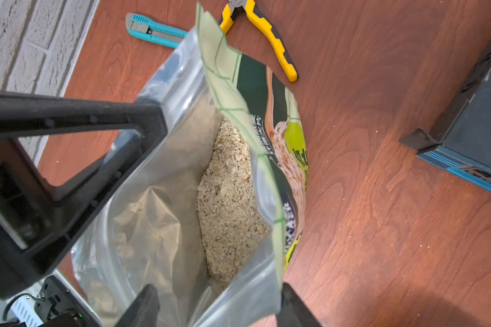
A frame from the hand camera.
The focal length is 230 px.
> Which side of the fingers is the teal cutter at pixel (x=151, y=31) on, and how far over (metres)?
0.114 metres left
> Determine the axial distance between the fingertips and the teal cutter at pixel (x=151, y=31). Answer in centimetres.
Roughly 36.9 centimetres
